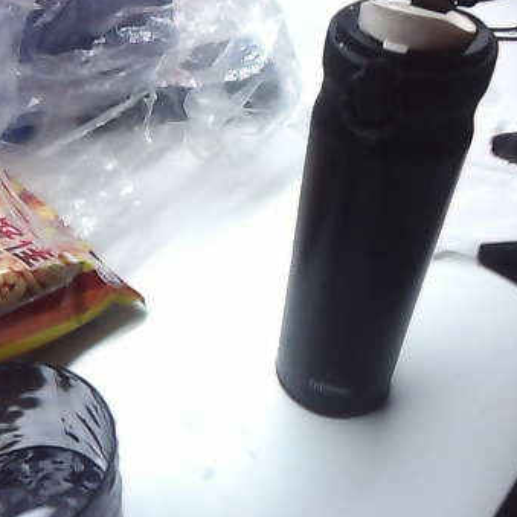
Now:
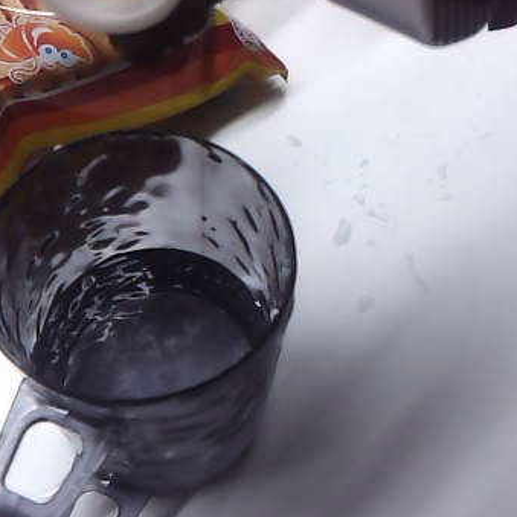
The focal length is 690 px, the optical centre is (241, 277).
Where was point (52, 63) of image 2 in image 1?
out of view
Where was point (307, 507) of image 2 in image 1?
out of view
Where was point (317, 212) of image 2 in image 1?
[170, 405]
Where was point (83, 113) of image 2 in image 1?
out of view
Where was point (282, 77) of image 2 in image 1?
[141, 302]
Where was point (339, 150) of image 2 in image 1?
[187, 354]
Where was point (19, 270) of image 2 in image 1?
out of view
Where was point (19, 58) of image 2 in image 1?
out of view
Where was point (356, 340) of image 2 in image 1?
[201, 506]
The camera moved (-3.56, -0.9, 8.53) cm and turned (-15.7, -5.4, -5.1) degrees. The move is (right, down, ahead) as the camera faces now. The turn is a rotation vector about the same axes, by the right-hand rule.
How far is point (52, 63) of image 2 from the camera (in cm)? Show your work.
Same point in image 1: out of view, so can't triangulate
Depth by eye ≈ 24.5 cm
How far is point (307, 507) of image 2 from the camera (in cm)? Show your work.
Same point in image 1: out of view, so can't triangulate
Depth by eye ≈ 23.0 cm
